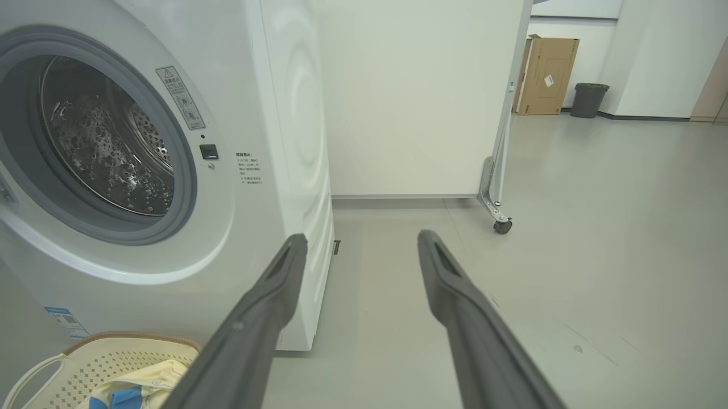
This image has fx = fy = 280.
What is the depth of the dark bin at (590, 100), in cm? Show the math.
Physical span ≈ 25.5 cm
Edges: (573, 97), (600, 102)
Apparent span = √((600 − 573)² + (102 − 97)²) = 27 px
Depth = focal length × physical span ÷ apparent span = 280 × 25.5 ÷ 27 = 264.4 cm
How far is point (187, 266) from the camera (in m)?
0.494
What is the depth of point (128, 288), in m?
0.507
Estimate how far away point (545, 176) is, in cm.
139.1
